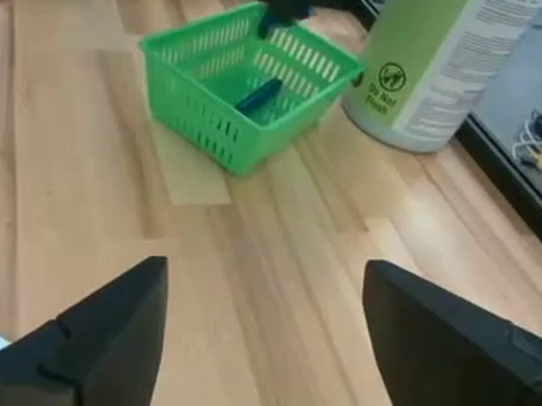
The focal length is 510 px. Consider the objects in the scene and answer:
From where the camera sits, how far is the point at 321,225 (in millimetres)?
357

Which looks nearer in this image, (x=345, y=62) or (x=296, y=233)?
(x=296, y=233)

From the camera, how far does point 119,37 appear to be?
1.440 ft

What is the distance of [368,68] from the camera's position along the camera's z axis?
1.423 ft

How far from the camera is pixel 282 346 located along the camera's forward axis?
0.281 metres

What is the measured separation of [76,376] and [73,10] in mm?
462

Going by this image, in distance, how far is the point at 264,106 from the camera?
0.428 meters

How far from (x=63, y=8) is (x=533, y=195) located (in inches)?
17.17

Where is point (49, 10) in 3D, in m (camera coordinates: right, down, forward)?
(-0.196, -0.171, 0.435)

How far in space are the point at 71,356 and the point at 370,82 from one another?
40.4 centimetres

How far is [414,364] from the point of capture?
8.5cm

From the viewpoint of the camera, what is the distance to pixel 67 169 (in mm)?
316

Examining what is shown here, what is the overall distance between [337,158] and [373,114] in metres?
0.057

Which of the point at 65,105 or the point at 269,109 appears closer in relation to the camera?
the point at 65,105

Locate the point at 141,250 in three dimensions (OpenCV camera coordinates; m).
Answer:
(-0.075, 0.027, 0.293)

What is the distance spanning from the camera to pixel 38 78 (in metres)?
0.368

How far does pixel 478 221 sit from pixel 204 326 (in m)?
0.250

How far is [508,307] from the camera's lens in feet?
1.187

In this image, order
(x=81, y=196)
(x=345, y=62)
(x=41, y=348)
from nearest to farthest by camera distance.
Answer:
1. (x=41, y=348)
2. (x=81, y=196)
3. (x=345, y=62)

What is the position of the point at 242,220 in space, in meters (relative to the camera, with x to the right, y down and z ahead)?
(-0.019, 0.011, 0.336)

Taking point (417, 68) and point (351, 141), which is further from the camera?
point (351, 141)

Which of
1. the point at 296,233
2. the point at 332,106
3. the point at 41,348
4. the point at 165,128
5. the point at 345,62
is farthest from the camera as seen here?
the point at 332,106

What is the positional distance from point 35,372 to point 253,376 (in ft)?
0.712
